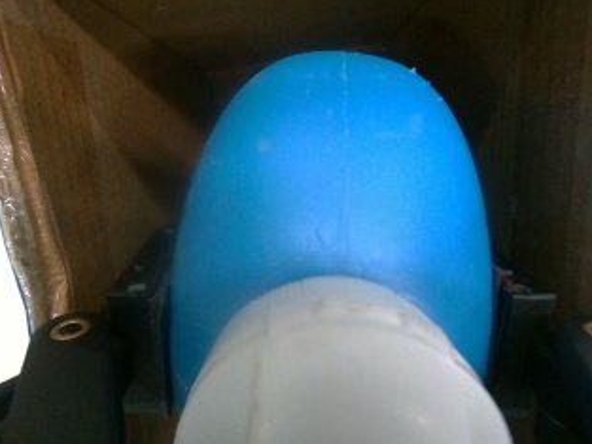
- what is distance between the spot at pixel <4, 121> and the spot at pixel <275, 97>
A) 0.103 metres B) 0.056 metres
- B
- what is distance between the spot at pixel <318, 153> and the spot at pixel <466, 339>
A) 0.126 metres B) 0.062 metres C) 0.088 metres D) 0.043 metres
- D
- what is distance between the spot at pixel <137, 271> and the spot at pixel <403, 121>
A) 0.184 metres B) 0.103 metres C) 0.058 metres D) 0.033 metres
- C
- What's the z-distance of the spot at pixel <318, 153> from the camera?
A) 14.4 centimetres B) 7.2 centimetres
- B
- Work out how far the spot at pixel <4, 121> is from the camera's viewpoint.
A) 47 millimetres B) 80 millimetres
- B
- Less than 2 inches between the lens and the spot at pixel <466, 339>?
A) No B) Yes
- A
